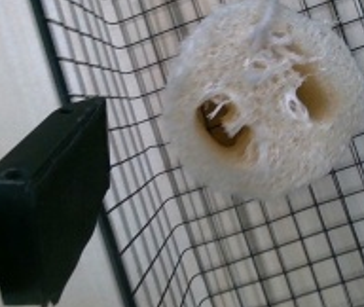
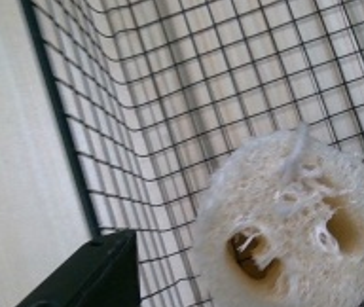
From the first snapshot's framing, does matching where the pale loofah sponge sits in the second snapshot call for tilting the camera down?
no
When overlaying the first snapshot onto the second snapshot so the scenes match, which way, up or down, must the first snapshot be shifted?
down
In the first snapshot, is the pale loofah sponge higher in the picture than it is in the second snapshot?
yes
